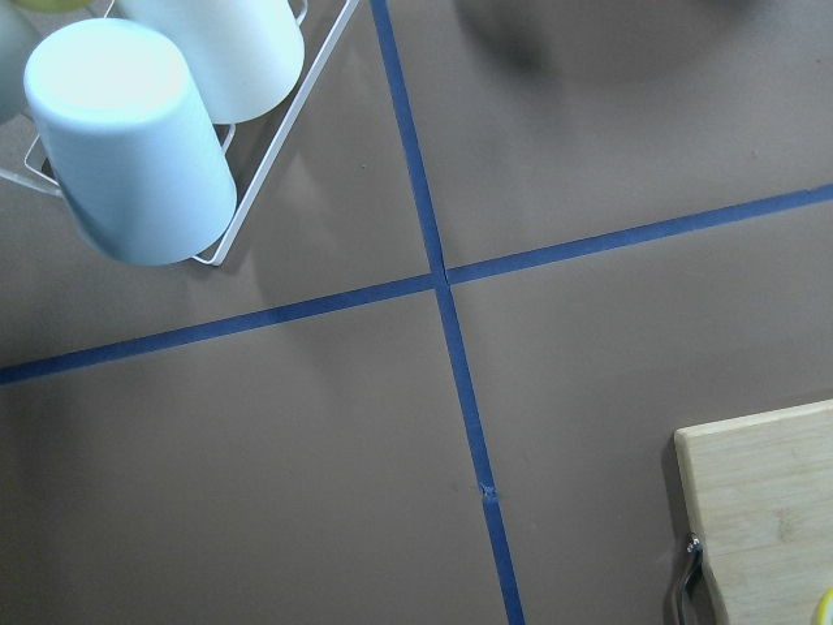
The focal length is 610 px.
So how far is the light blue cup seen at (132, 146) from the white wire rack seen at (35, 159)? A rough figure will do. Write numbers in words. Nineteen centimetres
